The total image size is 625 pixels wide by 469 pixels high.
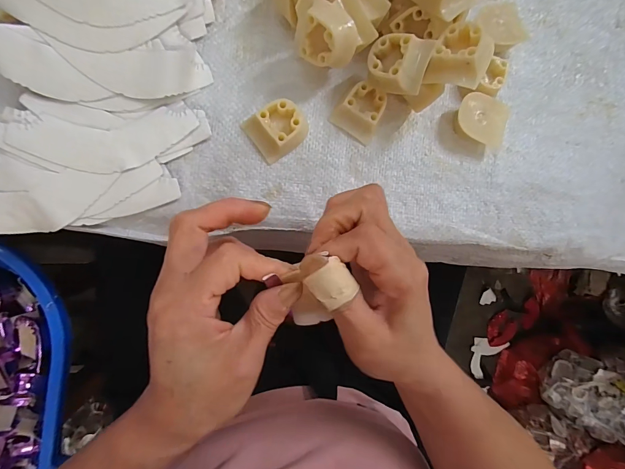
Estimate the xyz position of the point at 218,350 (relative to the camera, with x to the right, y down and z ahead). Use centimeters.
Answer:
(-4.7, 5.8, 17.0)

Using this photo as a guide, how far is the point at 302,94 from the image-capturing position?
274 millimetres

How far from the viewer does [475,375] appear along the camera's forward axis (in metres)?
1.068

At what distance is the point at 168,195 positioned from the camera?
0.812 ft

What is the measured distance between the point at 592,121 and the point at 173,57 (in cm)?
36.6

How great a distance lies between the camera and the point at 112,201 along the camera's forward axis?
0.787 feet

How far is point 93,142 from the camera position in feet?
0.772

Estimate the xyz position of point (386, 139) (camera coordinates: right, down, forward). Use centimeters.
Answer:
(6.2, -7.9, 28.5)

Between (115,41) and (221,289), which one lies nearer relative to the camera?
(221,289)

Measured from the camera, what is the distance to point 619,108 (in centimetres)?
32.2

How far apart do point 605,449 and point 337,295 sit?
1158 mm

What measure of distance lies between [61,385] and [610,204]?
21.11 inches

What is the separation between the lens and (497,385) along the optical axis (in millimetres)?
1073

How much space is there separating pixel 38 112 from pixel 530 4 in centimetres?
41.1

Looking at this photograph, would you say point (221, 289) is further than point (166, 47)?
No

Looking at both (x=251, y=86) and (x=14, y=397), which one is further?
(x=14, y=397)

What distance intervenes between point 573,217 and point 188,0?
361mm

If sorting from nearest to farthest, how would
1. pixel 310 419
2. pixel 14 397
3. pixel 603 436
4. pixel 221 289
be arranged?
pixel 221 289, pixel 310 419, pixel 14 397, pixel 603 436

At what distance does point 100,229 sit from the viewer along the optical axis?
24.8cm

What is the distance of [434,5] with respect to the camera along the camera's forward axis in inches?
9.11

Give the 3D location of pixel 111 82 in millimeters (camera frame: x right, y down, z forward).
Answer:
(-140, -105, 235)

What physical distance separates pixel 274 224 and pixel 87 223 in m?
0.133

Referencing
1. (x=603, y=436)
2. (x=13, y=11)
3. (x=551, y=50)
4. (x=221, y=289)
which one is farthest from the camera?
(x=603, y=436)
